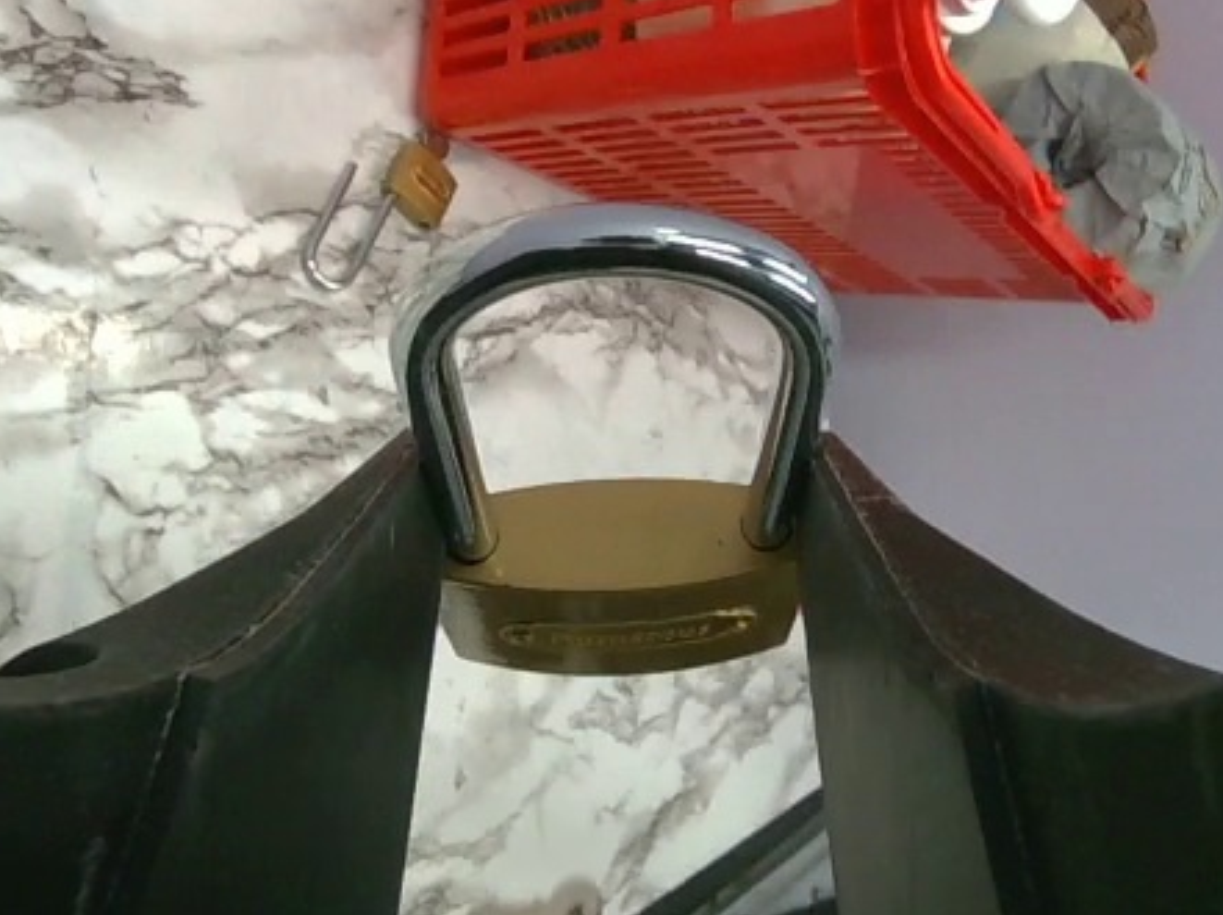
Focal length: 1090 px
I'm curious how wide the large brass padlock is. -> I'd estimate 1.9 inches.
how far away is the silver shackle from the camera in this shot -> 4.7 inches or so.
